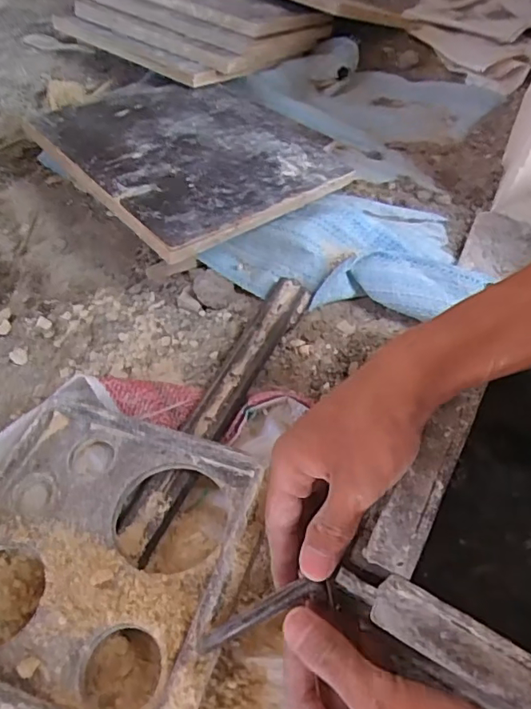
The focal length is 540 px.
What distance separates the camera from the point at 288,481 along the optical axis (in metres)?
0.300

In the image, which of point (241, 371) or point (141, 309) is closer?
point (241, 371)

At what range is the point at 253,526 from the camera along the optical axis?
1.123 feet

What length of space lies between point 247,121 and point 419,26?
476 mm

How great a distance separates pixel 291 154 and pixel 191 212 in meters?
0.159

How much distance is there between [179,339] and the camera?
1.588 feet

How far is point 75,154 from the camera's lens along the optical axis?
51.2 centimetres

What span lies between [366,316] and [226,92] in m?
0.331

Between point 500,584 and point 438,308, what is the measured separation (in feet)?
0.776

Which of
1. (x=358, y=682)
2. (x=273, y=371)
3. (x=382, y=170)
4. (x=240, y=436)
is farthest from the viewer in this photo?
(x=382, y=170)

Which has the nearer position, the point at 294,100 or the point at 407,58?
the point at 294,100

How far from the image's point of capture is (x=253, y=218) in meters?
0.505

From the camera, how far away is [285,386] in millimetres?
466

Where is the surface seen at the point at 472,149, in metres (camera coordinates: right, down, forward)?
(0.264, -0.262, 0.691)

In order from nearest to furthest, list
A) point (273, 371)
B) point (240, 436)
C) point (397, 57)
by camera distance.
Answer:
point (240, 436) → point (273, 371) → point (397, 57)

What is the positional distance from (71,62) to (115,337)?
445mm

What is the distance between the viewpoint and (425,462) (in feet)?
0.970

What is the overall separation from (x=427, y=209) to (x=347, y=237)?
0.117 metres

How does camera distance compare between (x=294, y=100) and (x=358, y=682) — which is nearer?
(x=358, y=682)

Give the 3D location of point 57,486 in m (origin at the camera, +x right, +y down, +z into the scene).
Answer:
(-0.144, 0.092, 0.376)

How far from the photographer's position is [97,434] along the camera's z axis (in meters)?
0.404

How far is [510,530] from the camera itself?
387 millimetres

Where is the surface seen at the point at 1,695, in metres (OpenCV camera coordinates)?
(-0.140, 0.181, 0.287)
